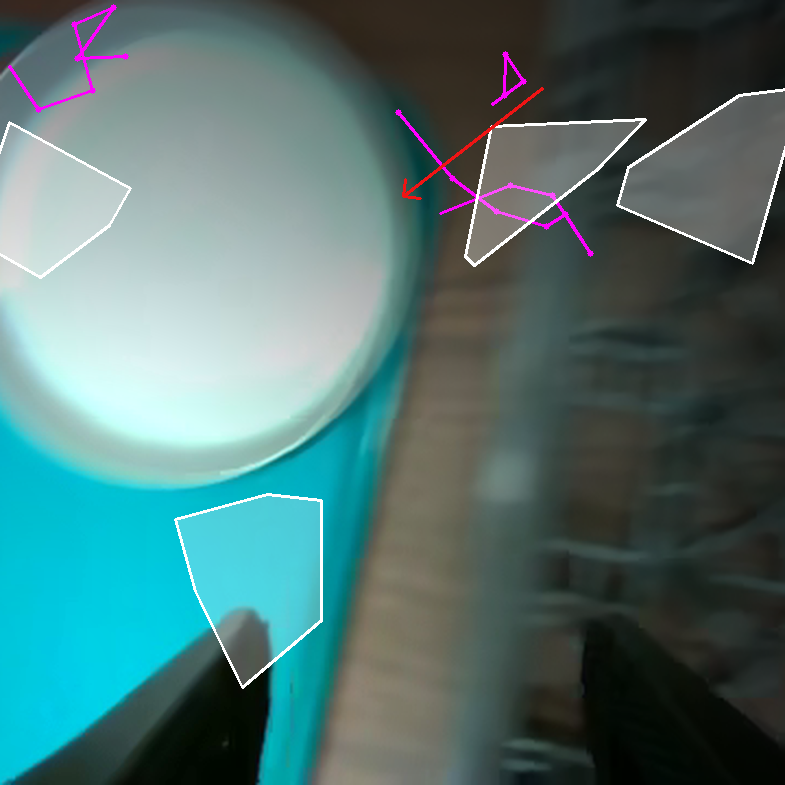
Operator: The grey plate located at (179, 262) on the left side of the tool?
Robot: Yes.
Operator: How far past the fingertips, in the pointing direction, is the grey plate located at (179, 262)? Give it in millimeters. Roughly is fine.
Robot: 216 mm.
